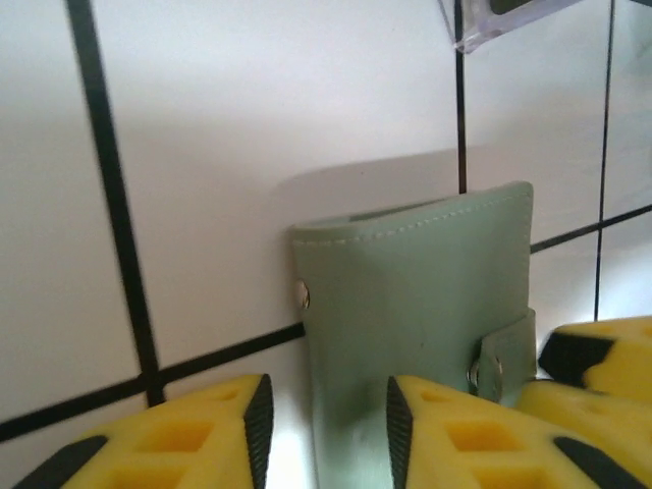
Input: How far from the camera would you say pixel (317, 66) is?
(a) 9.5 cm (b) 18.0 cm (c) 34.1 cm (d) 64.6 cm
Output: a
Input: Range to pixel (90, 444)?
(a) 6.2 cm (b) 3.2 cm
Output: a
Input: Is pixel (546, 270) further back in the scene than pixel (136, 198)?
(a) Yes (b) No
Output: a
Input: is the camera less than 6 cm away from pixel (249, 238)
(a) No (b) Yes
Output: a
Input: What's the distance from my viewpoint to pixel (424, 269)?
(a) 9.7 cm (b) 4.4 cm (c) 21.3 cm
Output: a
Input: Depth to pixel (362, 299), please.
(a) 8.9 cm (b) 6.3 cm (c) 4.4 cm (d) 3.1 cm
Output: a
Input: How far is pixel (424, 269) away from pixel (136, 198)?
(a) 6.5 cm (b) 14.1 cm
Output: a
